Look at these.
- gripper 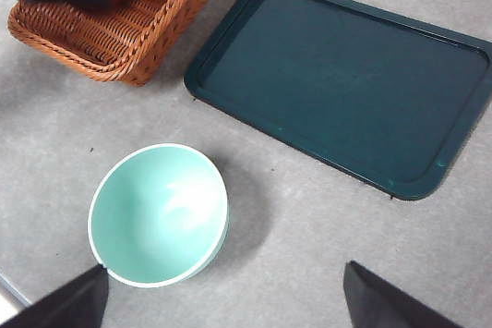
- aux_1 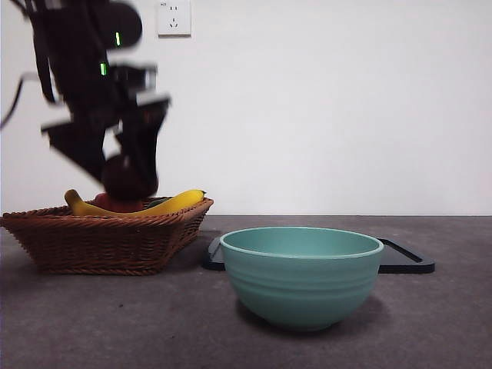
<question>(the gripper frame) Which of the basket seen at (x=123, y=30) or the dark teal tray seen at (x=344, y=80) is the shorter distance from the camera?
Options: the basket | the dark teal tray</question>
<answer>the dark teal tray</answer>
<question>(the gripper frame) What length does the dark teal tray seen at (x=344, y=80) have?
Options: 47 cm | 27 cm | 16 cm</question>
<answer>27 cm</answer>
